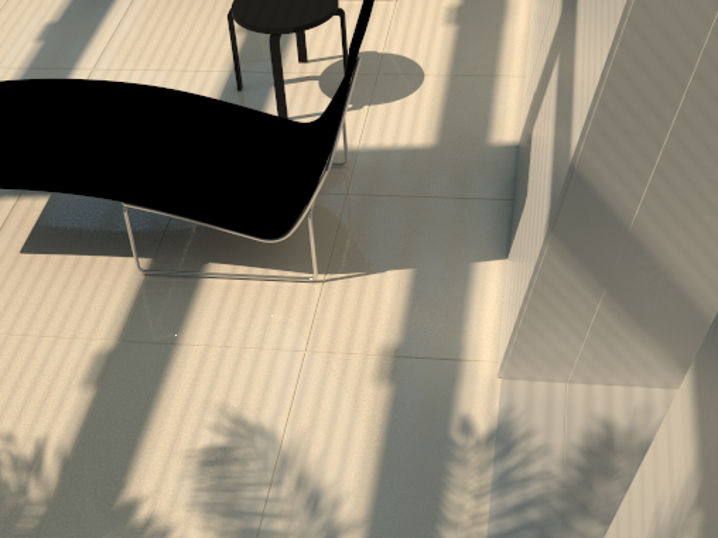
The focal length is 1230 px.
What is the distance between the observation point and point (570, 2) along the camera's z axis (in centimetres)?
544

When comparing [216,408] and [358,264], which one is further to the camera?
[358,264]

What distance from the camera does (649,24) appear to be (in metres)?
3.94

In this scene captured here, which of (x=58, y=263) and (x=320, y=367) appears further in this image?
(x=58, y=263)

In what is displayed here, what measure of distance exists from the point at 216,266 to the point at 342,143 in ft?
3.67

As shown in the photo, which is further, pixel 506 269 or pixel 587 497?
pixel 506 269

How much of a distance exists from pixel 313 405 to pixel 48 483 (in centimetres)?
107

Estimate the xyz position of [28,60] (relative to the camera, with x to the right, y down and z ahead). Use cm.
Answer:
(-193, -121, 728)

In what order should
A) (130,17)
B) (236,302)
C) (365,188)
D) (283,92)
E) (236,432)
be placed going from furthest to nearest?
(130,17) > (283,92) > (365,188) > (236,302) > (236,432)

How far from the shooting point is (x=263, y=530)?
4.41 meters

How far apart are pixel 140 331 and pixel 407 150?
1765mm

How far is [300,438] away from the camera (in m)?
4.76

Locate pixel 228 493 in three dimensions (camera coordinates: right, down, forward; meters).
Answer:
(-0.49, 0.84, 4.56)

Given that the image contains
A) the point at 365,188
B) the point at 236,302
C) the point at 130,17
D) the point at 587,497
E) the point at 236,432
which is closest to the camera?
the point at 587,497

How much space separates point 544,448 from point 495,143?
2.10 metres

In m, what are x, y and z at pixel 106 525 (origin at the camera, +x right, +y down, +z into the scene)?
(-0.93, 0.95, 4.47)

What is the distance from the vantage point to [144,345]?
5250 millimetres

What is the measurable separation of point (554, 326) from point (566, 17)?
4.89 feet

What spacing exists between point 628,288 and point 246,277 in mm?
1780

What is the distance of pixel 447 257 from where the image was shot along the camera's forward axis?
5.60m

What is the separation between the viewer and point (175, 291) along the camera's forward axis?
18.1ft

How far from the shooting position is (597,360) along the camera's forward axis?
4828mm

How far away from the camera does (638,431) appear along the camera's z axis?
4.70 metres
